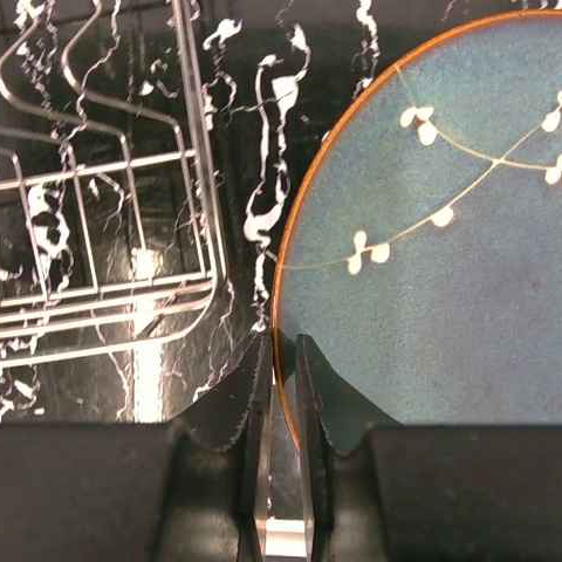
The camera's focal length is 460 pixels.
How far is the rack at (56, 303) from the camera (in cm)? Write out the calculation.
Actual size ≈ 18.8 cm
Edge pixels: (67, 36), (67, 358)
Apparent size = 358 - 36 = 322 px
Distance = focal length · actual size / apparent size = 460 · 18.8 / 322 = 26.9 cm
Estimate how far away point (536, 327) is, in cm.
18.2
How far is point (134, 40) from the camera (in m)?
0.258
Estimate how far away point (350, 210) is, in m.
0.170
